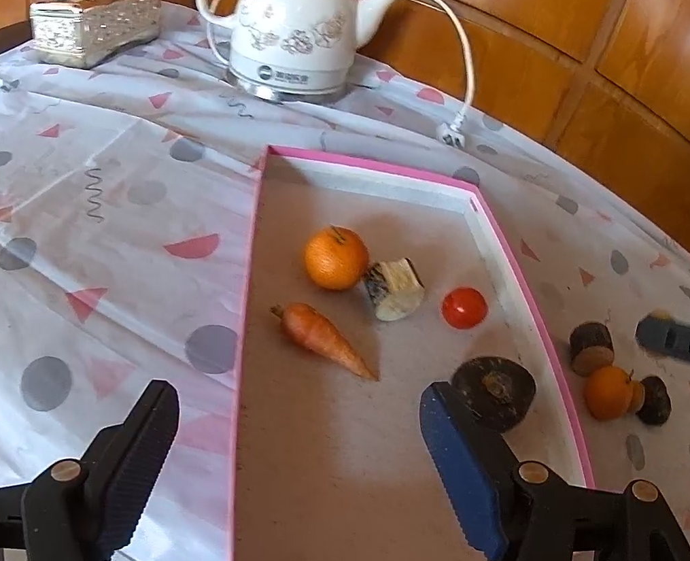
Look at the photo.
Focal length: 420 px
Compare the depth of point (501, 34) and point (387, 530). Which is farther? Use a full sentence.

Measured from the camera, the farther of point (501, 34) and point (387, 530) is point (501, 34).

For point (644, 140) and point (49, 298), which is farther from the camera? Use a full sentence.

As for point (644, 140) and point (49, 298), the farther away is point (644, 140).

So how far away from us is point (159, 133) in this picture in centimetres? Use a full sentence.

Relative to the camera, point (159, 133) sits at a depth of 33.0 cm.

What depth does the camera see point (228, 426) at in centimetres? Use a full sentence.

The picture puts point (228, 426) at a depth of 18.8 cm.

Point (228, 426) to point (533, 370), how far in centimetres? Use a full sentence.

The vector from point (228, 426) to point (533, 370) has a length of 19.2 cm.

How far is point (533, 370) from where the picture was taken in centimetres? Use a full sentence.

The distance from the camera to point (533, 370) is 25.3 cm.

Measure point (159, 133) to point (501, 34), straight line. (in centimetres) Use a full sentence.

Measured point to point, point (159, 133) and point (501, 34) are 44.2 cm apart.

